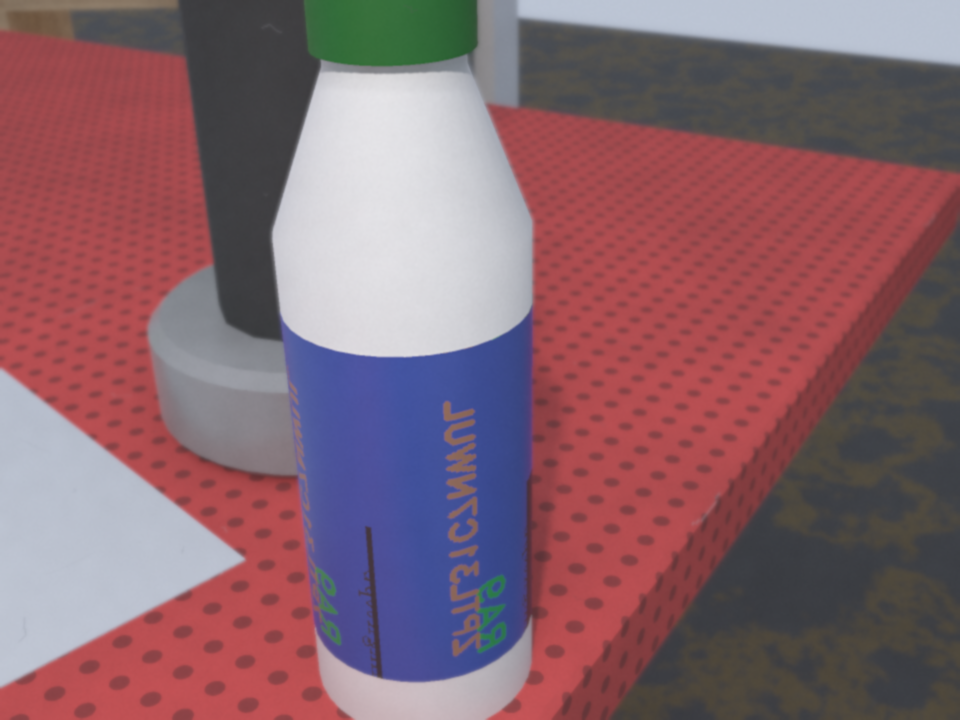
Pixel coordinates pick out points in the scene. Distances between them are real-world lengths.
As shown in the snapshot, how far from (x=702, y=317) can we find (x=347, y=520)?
0.232 metres

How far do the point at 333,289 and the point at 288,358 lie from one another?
1.01 inches

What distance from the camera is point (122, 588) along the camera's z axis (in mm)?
292

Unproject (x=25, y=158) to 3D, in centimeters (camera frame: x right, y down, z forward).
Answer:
(-24.0, -10.6, 61.0)

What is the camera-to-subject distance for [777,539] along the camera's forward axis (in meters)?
1.684

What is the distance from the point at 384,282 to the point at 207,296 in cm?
18.2

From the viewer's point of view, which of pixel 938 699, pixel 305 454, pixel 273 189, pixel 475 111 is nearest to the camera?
pixel 475 111

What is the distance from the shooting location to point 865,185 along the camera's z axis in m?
0.548

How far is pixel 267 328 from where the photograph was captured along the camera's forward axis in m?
0.336

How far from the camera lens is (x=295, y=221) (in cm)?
20.5

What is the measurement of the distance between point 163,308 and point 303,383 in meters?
0.156

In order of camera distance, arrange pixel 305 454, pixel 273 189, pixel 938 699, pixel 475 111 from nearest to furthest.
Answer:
pixel 475 111, pixel 305 454, pixel 273 189, pixel 938 699

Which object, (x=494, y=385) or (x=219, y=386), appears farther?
(x=219, y=386)

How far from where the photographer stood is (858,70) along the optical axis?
408.0 centimetres

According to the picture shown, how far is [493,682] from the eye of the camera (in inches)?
9.76

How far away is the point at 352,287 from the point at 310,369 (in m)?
0.022

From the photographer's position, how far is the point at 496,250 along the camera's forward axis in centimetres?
20.4

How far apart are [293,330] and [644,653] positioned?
14.2cm

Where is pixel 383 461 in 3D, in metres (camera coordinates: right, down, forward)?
(-0.018, 0.019, 0.215)

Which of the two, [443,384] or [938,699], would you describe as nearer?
[443,384]

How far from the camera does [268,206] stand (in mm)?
317

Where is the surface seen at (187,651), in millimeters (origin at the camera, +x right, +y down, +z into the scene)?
(-69, 69, 272)
